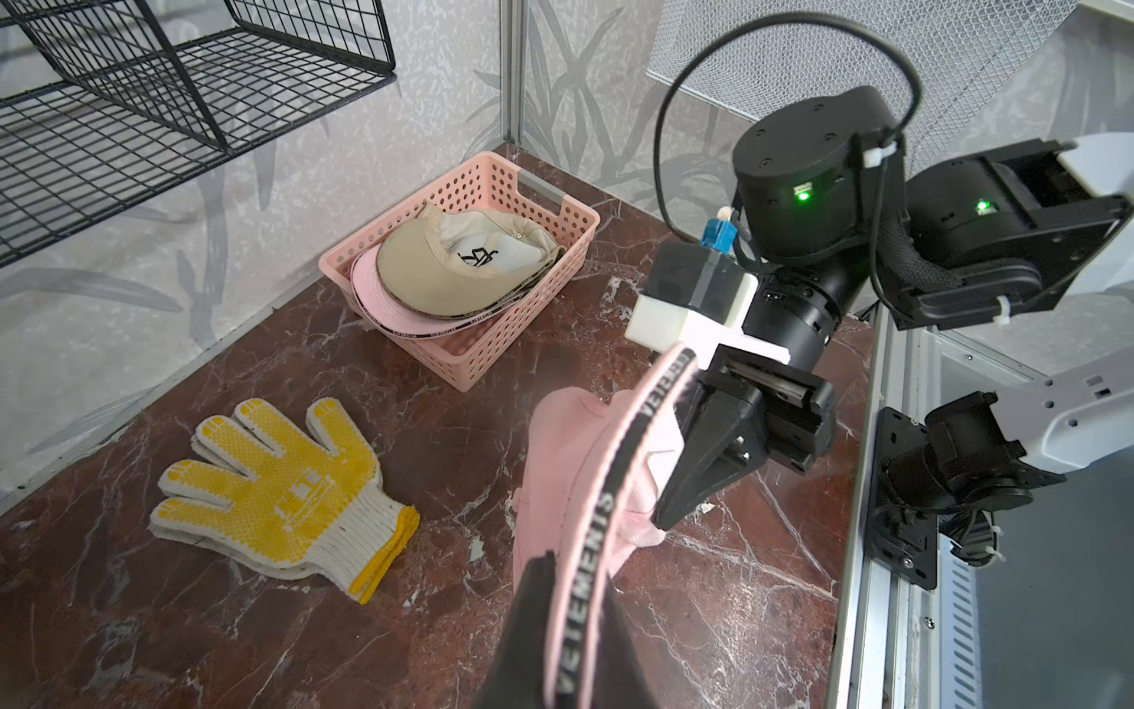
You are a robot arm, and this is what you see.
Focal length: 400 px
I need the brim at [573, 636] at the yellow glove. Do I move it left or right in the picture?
left
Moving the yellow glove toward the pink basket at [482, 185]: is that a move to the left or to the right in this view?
right
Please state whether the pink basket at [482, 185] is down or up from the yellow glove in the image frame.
up
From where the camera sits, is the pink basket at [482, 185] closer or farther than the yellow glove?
farther
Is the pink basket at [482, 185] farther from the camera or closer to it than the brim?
farther
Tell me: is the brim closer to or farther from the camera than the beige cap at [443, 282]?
closer
